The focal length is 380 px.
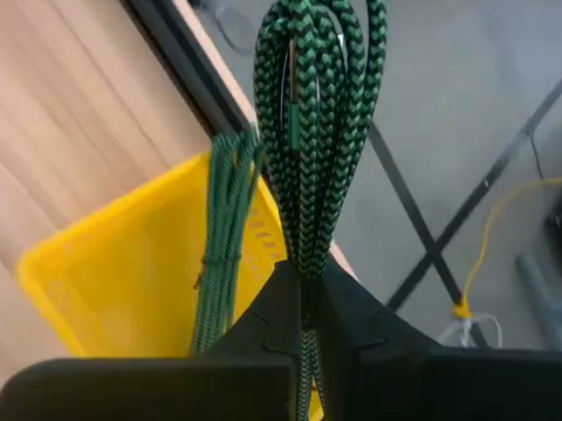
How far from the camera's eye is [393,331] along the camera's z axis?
0.067 m

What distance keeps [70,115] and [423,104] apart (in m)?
1.753

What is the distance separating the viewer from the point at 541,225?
2.204 metres

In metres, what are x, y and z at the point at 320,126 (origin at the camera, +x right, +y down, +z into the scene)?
(0.009, -0.019, 0.085)

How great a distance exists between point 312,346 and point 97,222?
0.344 ft

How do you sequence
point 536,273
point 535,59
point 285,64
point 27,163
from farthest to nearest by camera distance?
point 535,59 > point 536,273 > point 27,163 > point 285,64

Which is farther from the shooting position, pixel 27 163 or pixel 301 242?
pixel 27 163

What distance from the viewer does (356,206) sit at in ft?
4.800

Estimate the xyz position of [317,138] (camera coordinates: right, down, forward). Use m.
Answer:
(0.008, -0.016, 0.086)

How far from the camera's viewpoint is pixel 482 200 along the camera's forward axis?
191.8 cm

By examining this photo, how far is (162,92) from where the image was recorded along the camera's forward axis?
226 millimetres

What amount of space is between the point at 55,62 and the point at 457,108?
77.79 inches

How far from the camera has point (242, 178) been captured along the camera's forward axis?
0.591 ft

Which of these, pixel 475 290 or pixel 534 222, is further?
pixel 534 222

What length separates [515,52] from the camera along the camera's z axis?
221.4cm

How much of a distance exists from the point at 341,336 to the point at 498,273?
2184mm

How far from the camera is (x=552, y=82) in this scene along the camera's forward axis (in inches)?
95.36

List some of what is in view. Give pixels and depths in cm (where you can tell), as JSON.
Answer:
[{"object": "coiled green-and-black braided cable", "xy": [313, 105]}, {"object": "bin", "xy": [129, 275], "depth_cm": 20.7}]
